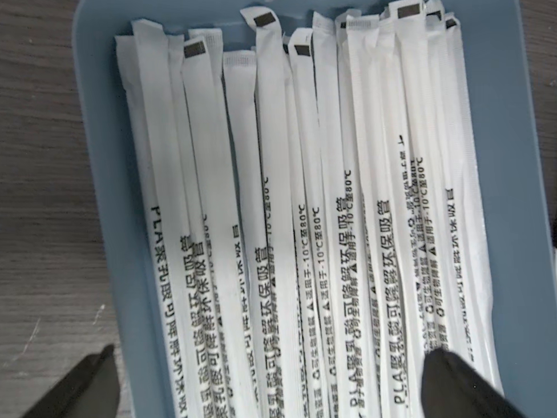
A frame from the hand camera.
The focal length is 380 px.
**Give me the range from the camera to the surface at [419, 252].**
about 20.3 centimetres

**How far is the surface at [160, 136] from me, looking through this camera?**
about 15.6 centimetres

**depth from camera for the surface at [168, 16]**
about 15.3 centimetres

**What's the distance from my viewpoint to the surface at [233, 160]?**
about 17.0 centimetres

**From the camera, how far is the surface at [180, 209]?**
about 16.1 centimetres

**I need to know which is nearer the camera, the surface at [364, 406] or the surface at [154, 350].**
the surface at [154, 350]

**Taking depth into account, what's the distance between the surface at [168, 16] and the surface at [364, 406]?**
about 18.8 centimetres

